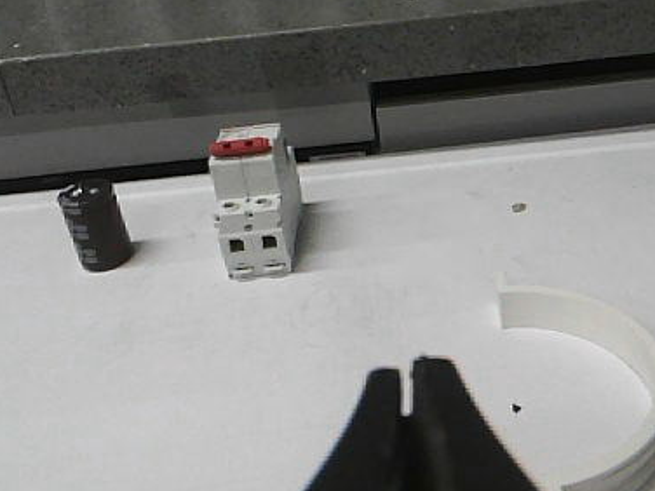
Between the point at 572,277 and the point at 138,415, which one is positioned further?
the point at 572,277

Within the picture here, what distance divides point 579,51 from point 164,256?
0.281 m

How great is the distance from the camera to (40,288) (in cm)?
50.9

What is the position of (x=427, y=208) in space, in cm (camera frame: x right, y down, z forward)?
(6.1, -2.3, 51.6)

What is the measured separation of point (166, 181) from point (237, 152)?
0.156m

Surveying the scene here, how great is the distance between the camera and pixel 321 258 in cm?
48.8

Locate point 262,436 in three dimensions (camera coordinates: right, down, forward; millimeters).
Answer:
(-27, 81, 376)

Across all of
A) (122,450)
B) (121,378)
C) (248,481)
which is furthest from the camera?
(121,378)

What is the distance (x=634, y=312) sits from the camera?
1.322ft

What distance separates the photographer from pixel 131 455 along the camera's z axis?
38.1 centimetres

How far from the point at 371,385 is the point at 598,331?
30.4cm

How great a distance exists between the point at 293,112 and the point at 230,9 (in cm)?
8.4

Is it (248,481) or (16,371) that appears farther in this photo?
(16,371)

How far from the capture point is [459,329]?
1.358ft

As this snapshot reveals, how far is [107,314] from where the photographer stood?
47.5 cm

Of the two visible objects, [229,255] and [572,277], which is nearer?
[572,277]

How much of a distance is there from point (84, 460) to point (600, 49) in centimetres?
36.8

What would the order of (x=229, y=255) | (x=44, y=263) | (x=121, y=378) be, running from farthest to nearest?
(x=44, y=263) → (x=229, y=255) → (x=121, y=378)

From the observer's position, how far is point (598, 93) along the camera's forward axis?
553mm

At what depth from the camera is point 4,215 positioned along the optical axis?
1.960 ft

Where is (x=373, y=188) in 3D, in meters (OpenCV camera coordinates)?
(0.030, -0.036, 0.548)

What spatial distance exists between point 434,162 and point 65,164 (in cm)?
25.4

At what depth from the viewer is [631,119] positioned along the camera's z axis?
0.562 m
